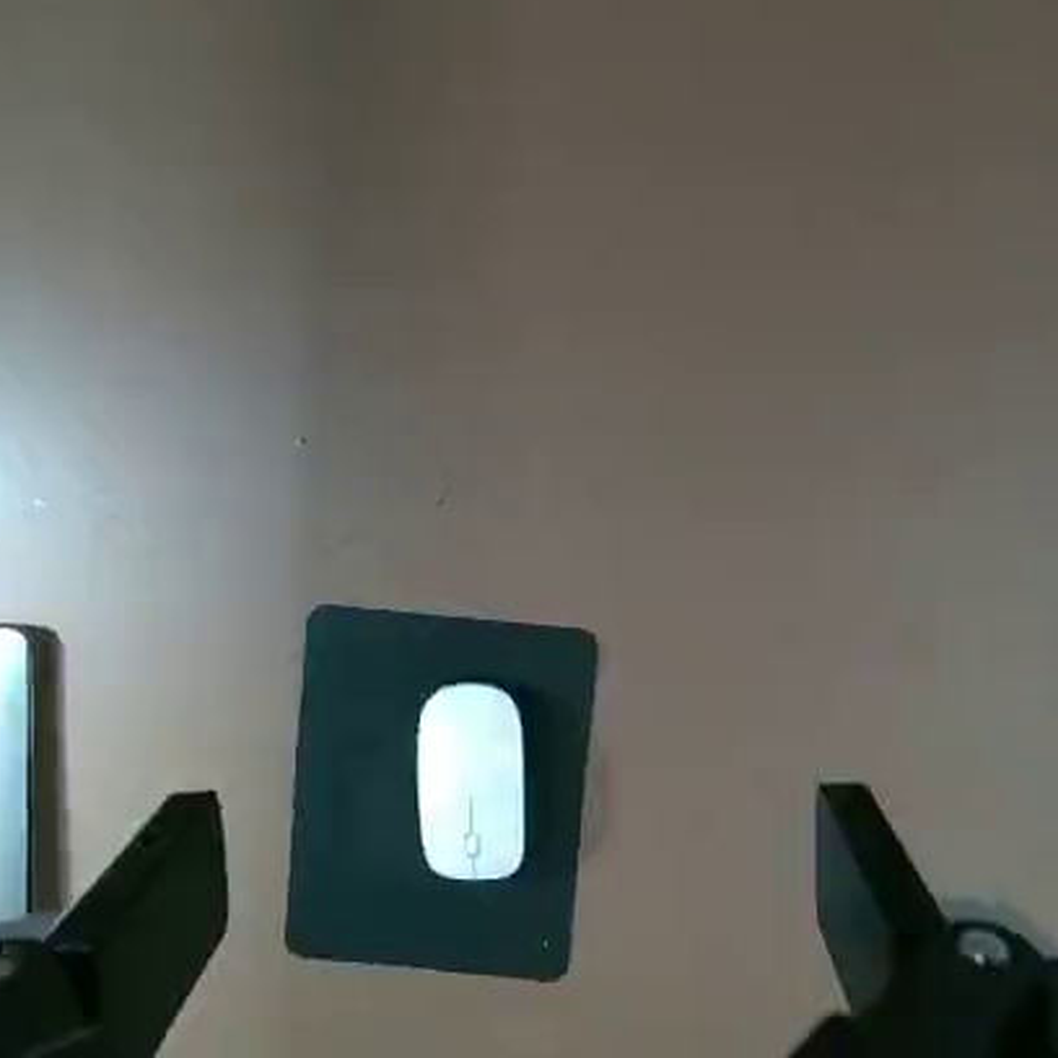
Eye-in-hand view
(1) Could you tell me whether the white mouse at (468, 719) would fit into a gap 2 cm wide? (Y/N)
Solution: N
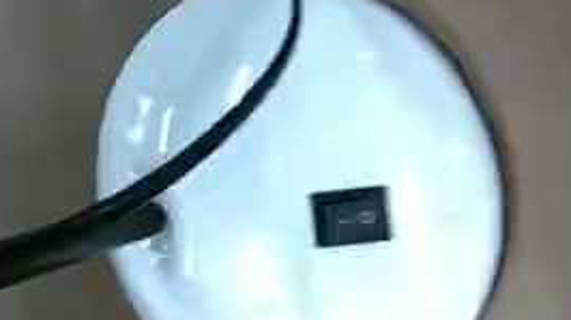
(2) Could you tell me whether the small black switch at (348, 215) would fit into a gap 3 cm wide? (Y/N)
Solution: Y
